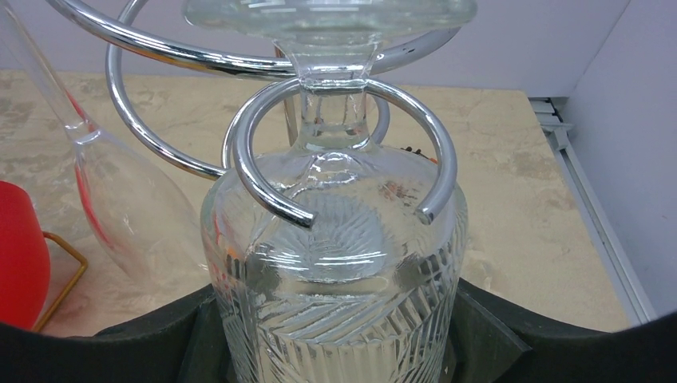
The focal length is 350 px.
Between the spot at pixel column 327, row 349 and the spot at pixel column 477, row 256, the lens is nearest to the spot at pixel column 327, row 349.
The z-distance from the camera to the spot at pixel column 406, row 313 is 7.8 cm.
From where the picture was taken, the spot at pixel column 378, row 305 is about 7.4 cm away.
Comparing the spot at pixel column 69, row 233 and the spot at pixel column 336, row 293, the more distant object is the spot at pixel column 69, row 233.
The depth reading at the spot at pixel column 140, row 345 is 5.5 cm.
